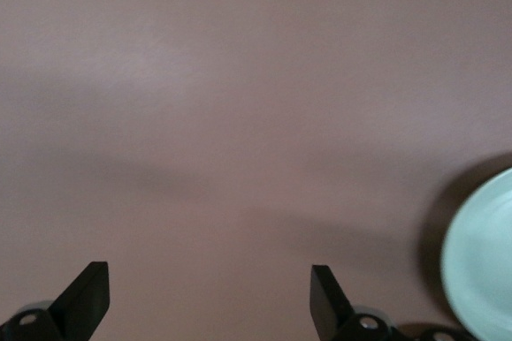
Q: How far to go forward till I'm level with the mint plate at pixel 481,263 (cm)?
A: 16.1
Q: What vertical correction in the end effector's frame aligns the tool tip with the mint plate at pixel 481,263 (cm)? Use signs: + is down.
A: 6.0
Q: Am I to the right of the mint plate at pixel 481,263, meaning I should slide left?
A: No
